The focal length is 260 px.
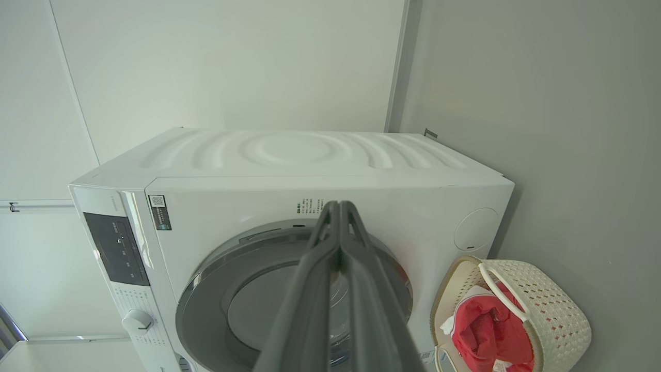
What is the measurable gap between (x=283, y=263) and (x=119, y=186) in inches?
12.12

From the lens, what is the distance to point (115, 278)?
0.467 meters

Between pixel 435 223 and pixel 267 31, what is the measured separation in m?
0.828

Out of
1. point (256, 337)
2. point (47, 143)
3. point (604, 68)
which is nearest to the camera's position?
point (604, 68)

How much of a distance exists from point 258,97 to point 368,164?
601 mm

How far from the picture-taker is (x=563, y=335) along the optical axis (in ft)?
1.189

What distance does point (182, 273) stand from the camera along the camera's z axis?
19.32 inches

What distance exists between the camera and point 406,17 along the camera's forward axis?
0.856 m

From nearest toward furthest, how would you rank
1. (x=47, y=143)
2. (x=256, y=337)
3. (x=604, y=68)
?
(x=604, y=68) → (x=256, y=337) → (x=47, y=143)

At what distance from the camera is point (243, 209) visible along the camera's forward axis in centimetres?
44.5

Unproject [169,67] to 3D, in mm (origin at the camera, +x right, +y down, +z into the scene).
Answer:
(-549, -474, 840)

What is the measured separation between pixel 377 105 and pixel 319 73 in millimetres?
250

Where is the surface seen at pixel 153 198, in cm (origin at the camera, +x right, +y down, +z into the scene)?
(-29.1, -1.3, 40.9)

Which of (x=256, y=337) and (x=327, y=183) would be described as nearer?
(x=327, y=183)

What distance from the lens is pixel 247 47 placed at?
84.6 centimetres

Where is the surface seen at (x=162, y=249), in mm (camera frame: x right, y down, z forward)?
(-308, 80, 460)

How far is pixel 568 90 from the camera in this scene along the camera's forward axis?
0.431 metres

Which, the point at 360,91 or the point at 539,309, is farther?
the point at 360,91

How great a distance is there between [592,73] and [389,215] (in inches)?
16.21

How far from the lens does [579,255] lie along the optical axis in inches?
16.02

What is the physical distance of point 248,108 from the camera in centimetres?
93.3

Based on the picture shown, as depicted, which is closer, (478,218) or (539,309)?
(539,309)
